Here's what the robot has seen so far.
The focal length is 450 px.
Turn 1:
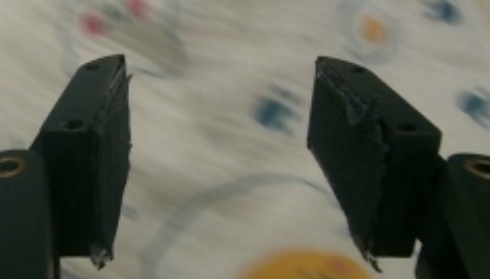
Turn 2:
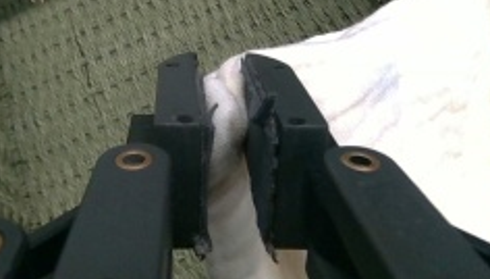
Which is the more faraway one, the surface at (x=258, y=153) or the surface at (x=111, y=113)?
Seen from the camera, of the surface at (x=258, y=153) and the surface at (x=111, y=113) the further one is the surface at (x=111, y=113).

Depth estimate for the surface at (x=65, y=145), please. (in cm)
By my estimate, the surface at (x=65, y=145) is 27.0cm from the camera.

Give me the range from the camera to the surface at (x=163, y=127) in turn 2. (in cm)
Looking through the camera, the surface at (x=163, y=127) in turn 2 is about 8.3cm away.

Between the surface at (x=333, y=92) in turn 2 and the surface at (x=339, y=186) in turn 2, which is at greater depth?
Between the surface at (x=333, y=92) in turn 2 and the surface at (x=339, y=186) in turn 2, the one lying at greater depth is the surface at (x=333, y=92) in turn 2.

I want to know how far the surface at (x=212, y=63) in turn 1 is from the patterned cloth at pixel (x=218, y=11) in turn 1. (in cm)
In the real scene, the surface at (x=212, y=63) in turn 1 and the patterned cloth at pixel (x=218, y=11) in turn 1 are separated by 2.7cm, point to point.

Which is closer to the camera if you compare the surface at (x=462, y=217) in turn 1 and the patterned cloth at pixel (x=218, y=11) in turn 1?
Out of the surface at (x=462, y=217) in turn 1 and the patterned cloth at pixel (x=218, y=11) in turn 1, closest to the camera is the surface at (x=462, y=217) in turn 1.

